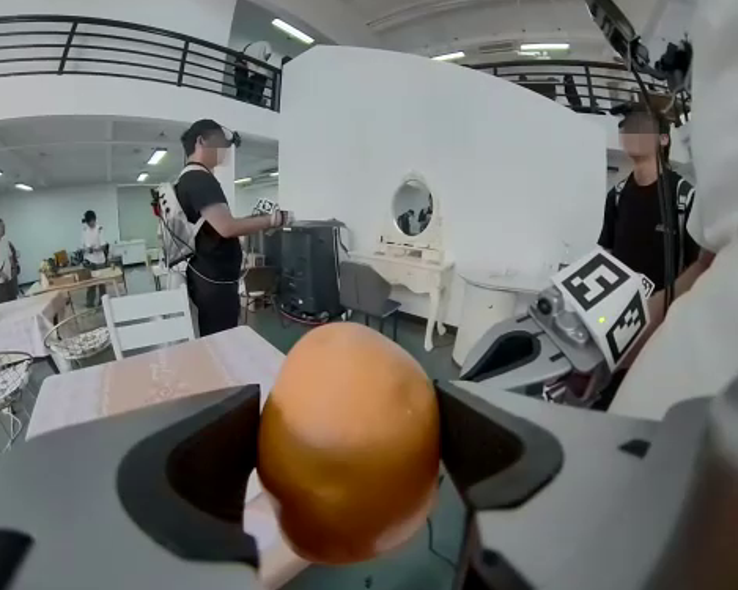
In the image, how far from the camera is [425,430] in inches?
2.99

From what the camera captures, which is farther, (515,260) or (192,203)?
(515,260)

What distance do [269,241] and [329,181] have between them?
109.0 cm

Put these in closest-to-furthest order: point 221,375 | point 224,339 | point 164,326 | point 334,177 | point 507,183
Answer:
point 221,375, point 224,339, point 164,326, point 507,183, point 334,177

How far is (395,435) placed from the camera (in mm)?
70

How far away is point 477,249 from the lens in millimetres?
2124

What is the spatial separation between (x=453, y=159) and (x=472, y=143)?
232mm

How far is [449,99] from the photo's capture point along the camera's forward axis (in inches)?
72.50

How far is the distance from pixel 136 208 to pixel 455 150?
7.369 m

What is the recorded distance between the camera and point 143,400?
398mm

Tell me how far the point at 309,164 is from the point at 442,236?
2092 millimetres

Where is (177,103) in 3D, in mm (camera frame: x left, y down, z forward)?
(2293, -2282, 1783)

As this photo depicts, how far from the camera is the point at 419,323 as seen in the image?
2.663m

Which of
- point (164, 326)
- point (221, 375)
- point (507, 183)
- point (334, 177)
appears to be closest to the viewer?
point (221, 375)

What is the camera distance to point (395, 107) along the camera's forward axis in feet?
6.955

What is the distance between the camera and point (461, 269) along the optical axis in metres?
2.249

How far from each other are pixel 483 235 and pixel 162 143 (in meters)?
4.850

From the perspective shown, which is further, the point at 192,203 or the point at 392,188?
the point at 392,188

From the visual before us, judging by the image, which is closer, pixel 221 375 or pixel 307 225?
pixel 221 375

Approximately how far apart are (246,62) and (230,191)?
2225 mm

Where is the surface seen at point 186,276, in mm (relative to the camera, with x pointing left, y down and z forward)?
(927, -80, 1012)

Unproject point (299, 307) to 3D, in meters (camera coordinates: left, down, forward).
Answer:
(0.738, 0.142, 2.475)

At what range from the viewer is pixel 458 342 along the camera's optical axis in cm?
192.4
